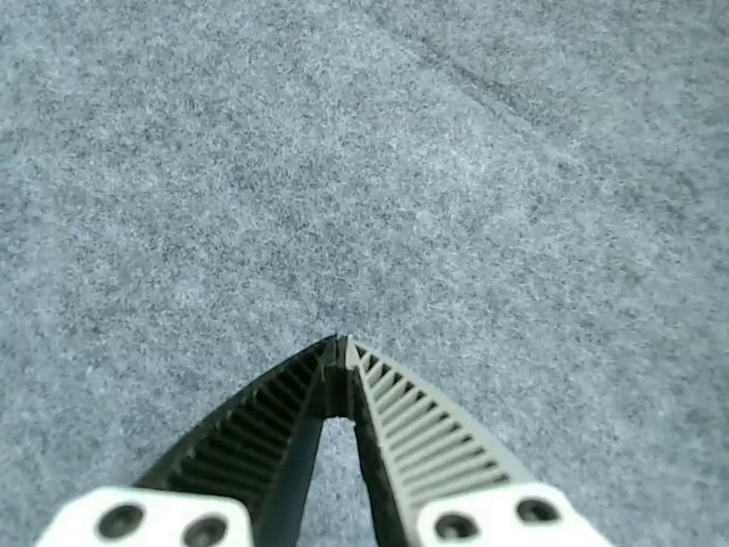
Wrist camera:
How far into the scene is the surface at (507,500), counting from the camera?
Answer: 7.5 cm
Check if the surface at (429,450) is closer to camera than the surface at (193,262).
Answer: yep
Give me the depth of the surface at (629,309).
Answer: 16.0 cm
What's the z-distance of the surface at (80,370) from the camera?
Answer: 15.5 cm
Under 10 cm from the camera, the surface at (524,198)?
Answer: nope
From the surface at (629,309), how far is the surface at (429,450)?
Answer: 10.3 cm
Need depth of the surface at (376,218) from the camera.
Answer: 16.7 cm
